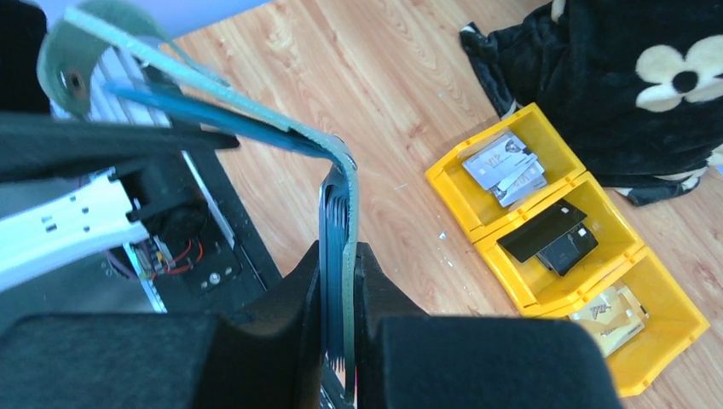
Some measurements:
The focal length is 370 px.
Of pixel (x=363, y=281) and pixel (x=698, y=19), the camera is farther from pixel (x=698, y=19).
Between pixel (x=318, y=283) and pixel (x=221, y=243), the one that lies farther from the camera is pixel (x=221, y=243).
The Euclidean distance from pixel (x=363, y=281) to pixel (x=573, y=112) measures 51.4 centimetres.
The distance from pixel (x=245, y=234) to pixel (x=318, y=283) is 43.8 centimetres.
